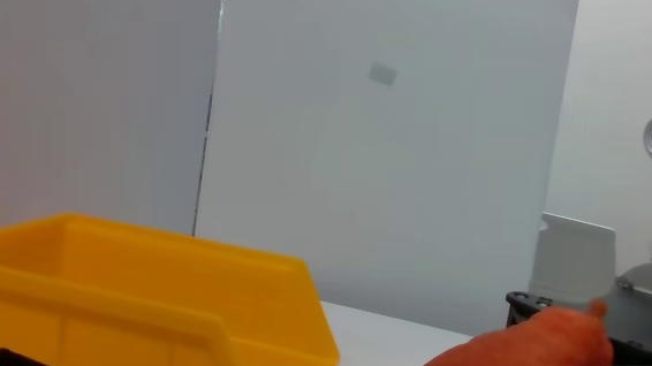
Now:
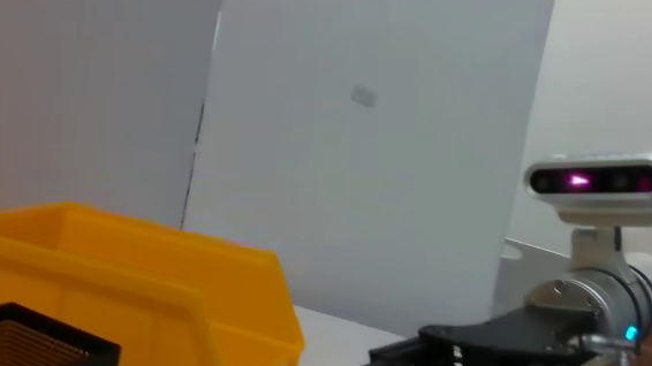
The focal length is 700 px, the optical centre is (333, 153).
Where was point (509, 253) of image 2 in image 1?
[540, 226]
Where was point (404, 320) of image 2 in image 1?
[438, 310]
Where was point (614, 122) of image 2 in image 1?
[637, 84]
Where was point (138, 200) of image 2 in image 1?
[148, 200]
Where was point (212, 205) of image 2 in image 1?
[227, 199]
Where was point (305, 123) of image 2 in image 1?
[321, 107]
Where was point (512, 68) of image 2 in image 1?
[541, 35]
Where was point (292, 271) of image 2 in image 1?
[315, 264]
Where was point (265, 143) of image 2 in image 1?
[279, 130]
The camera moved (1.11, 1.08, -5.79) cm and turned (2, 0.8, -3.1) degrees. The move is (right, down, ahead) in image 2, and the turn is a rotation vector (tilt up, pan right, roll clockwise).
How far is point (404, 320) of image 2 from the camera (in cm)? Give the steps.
Match in image 1: (438, 310)
Lens distortion: small
Corrected for the turn = (438, 310) rotated by (-2, -0.8, 3.1) degrees = (420, 341)
Shift in y = 341 − 320 = 21 px
Pixels from centre = 341 − 153 = 188 px
Depth = (focal length × move down − pixels from centre × move ahead) / shift = (700 × 1.08 − 188 × (-5.79)) / 21 = (756 − (-1088.52)) / 21 = 1844.52 / 21 = 87.8 cm
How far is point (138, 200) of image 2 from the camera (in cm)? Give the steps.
Match in image 1: (148, 200)
Lens distortion: small
Corrected for the turn = (148, 200) rotated by (-2, -0.8, 3.1) degrees = (134, 214)
Shift in y = 214 − 200 = 14 px
Pixels from centre = 214 − 153 = 61 px
Depth = (focal length × move down − pixels from centre × move ahead) / shift = (700 × 1.08 − 61 × (-5.79)) / 14 = (756 − (-353.19)) / 14 = 1109.19 / 14 = 79.2 cm
